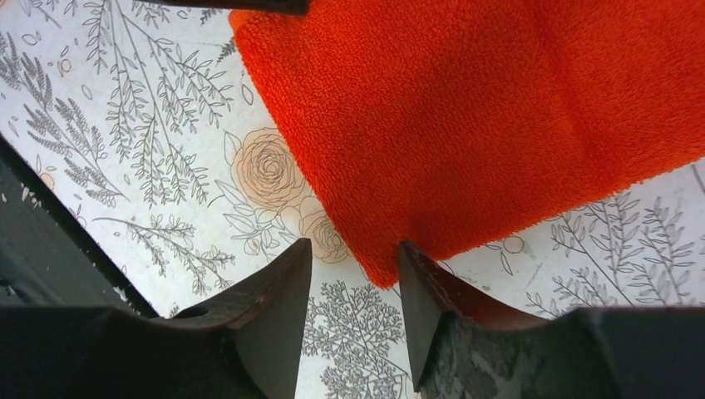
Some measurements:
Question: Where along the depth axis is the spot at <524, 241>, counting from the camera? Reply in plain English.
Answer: Looks like 0.152 m.

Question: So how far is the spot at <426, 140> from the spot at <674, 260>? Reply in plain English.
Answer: That's roughly 0.110 m.

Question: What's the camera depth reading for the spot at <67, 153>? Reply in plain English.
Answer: Close to 0.193 m.

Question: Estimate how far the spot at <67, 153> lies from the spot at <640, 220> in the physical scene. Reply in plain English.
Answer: roughly 0.276 m

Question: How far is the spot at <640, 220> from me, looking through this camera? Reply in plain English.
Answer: 0.141 m or so.

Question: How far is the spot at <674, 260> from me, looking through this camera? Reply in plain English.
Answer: I'd estimate 0.142 m.

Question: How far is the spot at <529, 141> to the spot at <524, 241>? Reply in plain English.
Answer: They're about 0.046 m apart.

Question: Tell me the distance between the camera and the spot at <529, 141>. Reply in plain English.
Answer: Roughly 0.128 m.

